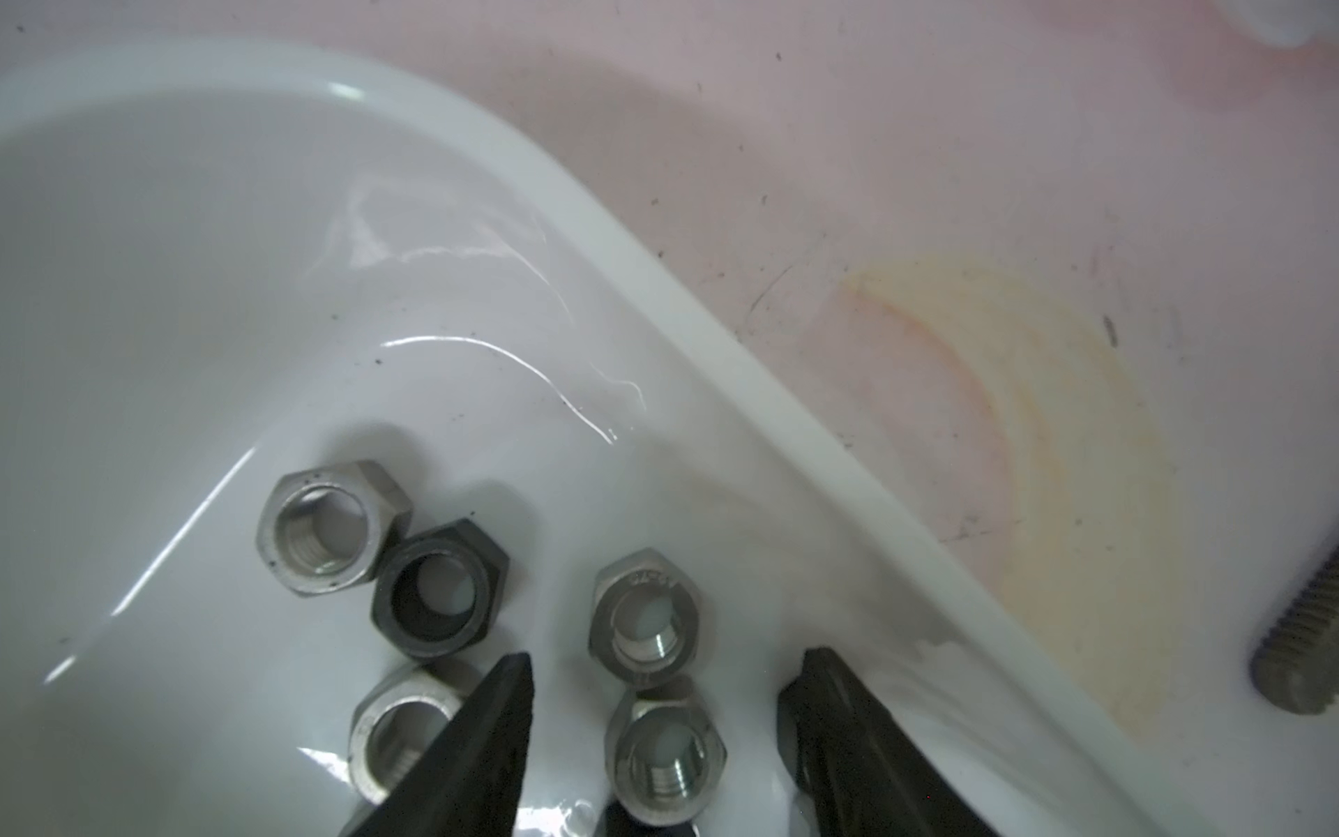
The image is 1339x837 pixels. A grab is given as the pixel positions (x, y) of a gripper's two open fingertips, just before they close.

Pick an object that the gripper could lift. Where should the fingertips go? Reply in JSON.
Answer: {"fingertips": [[266, 460], [526, 641]]}

